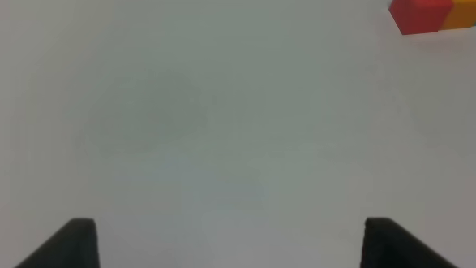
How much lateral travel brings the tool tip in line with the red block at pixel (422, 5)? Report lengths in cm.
For the red block at pixel (422, 5): 18.8 cm to the right.
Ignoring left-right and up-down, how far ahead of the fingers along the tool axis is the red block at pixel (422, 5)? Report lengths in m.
The red block at pixel (422, 5) is 0.369 m ahead.
